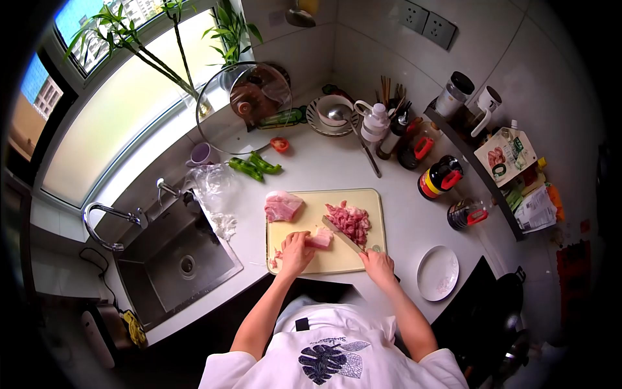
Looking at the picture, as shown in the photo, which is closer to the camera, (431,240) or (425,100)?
(425,100)

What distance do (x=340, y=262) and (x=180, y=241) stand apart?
2.580 feet

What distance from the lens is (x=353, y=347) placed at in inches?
9.71

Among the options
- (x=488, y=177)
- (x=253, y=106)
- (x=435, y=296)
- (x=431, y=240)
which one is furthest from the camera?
(x=253, y=106)

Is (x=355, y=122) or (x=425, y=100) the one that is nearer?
(x=425, y=100)

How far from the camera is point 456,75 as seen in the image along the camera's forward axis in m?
0.31

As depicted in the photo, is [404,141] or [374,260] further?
[404,141]

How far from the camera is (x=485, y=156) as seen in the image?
0.37 metres

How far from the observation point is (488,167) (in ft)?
1.20

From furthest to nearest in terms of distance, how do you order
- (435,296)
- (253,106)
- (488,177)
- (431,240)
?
1. (253,106)
2. (431,240)
3. (435,296)
4. (488,177)

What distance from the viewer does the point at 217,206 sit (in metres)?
0.66

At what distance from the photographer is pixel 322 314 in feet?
1.36

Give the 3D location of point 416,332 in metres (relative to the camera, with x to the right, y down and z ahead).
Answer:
(0.248, 0.319, 0.315)

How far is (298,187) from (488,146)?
0.63 meters

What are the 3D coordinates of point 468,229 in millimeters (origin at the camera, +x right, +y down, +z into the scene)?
(658, 154, 606)

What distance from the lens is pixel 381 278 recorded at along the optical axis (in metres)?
0.45

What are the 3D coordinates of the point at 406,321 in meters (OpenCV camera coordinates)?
(0.233, 0.303, 0.350)

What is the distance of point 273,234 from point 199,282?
510mm

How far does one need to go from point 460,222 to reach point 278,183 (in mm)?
690

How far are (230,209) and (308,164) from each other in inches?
12.91

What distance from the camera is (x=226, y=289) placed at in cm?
58.8

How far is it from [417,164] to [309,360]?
2.431 feet

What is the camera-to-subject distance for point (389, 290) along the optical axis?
417 millimetres
